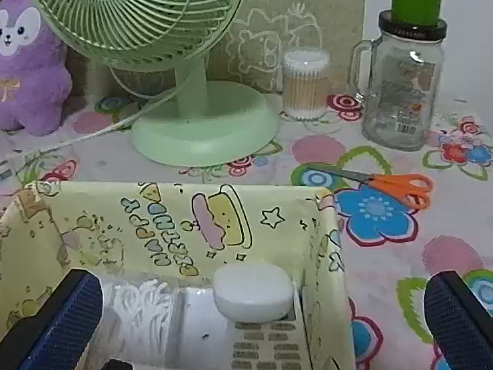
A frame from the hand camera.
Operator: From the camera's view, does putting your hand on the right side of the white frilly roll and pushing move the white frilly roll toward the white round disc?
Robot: No
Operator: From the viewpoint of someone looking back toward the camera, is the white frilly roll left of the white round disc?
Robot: No
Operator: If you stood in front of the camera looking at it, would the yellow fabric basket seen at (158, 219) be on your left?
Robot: No
